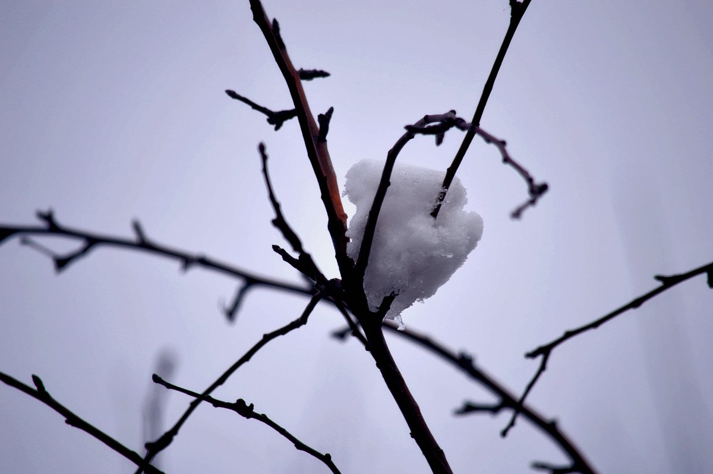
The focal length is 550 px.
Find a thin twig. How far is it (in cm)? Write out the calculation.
Pixel: (287, 231)
Edge pixels: (257, 147), (318, 282)
Apparent size = √((318 - 257)² + (282 - 147)²) = 148 px
Real size ≈ 6.5 cm
Depth = focal length × real size / apparent size = 550 × 6.5 / 148 = 24.2 cm
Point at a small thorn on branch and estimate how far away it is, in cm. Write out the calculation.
Pixel: (264, 110)
Edge pixels: (225, 92), (288, 120)
Apparent size = √((288 - 225)² + (120 - 92)²) = 69 px
Real size ≈ 3.9 cm
Depth = focal length × real size / apparent size = 550 × 3.9 / 69 = 31.1 cm
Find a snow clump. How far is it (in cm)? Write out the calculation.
Pixel: (410, 232)
Edge pixels: (397, 163), (418, 300)
Apparent size = √((418 - 397)² + (300 - 163)²) = 139 px
Real size ≈ 7.2 cm
Depth = focal length × real size / apparent size = 550 × 7.2 / 139 = 28.5 cm
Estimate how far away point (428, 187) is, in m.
0.290
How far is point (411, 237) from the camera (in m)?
0.275
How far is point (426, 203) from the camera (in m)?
0.286
